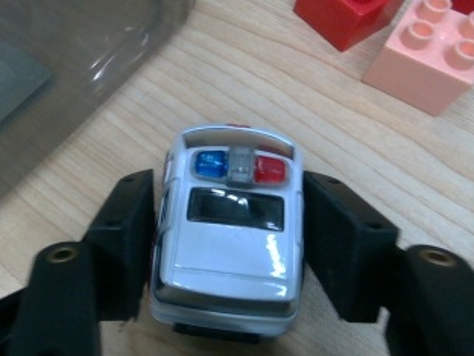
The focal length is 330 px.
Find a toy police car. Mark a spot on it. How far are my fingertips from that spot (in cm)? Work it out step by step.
Where the fingertips would meet: pixel (219, 201), depth ≈ 11.2 cm
Toy police car: pixel (227, 244), depth ≈ 6.7 cm
Forward = object depth − fingertip depth = 6.7 − 11.2 = -4.5 cm
Right of the fingertips ≈ -0.2 cm
Down from the fingertips ≈ 0.6 cm
Distance = √(forward² + right² + down²) = √((-4.5)² + (-0.2)² + 0.6²) = 4.5 cm
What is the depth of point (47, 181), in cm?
11.6
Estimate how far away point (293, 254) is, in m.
0.067
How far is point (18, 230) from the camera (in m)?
0.109
